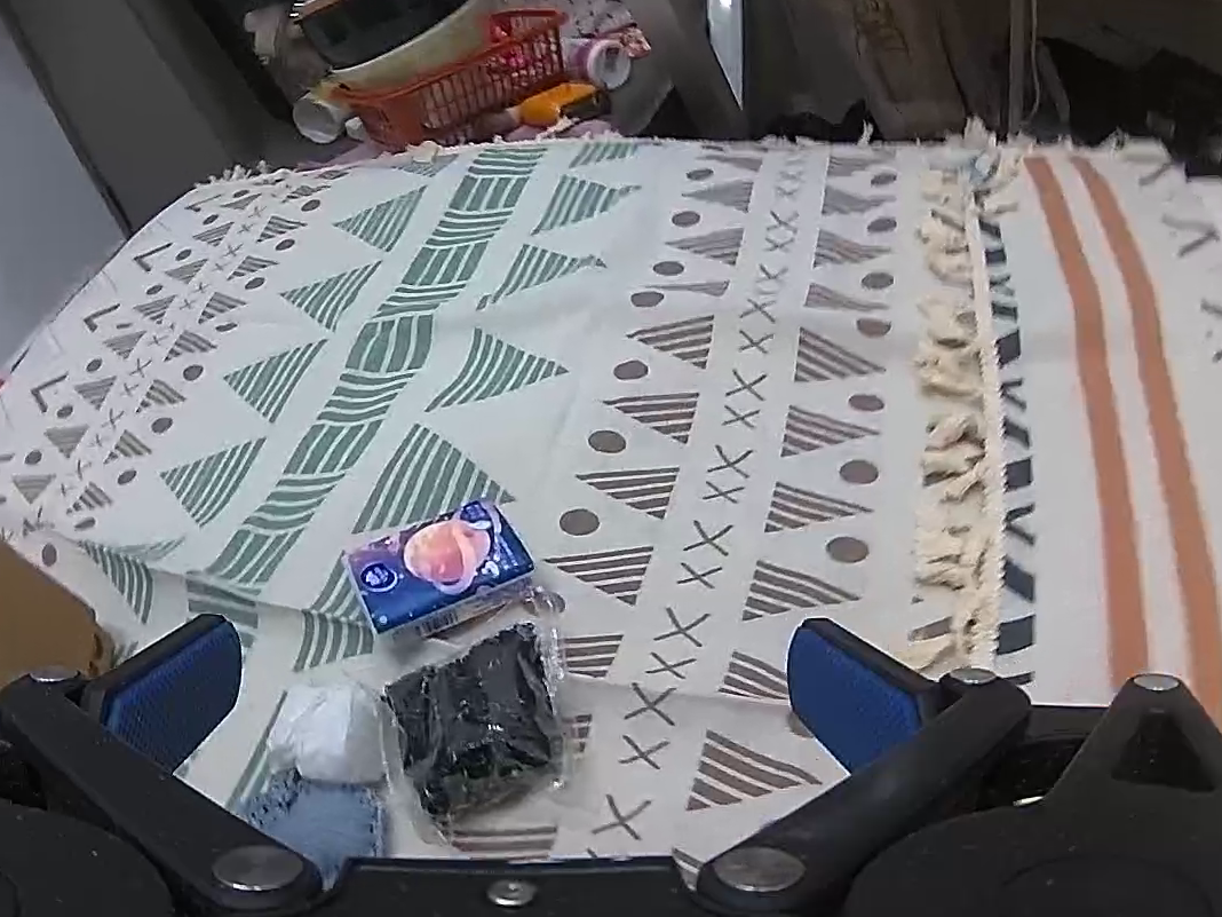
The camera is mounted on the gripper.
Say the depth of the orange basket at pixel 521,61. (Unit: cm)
69.6 centimetres.
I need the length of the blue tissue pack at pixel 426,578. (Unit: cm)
7.1 centimetres.
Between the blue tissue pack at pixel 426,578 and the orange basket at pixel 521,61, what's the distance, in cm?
51.3 centimetres.
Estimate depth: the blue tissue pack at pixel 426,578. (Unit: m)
0.347 metres.
